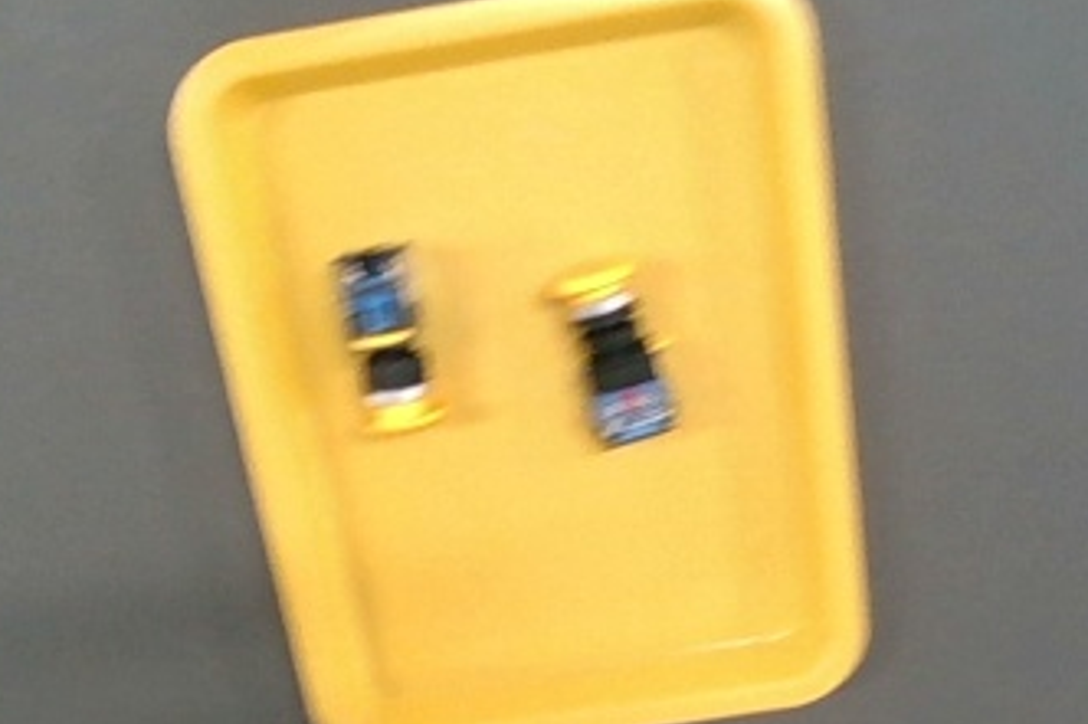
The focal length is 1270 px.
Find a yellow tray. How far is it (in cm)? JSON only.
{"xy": [496, 581], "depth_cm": 61.7}
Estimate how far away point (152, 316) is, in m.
0.58
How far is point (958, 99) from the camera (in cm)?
54.6
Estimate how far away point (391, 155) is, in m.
0.55
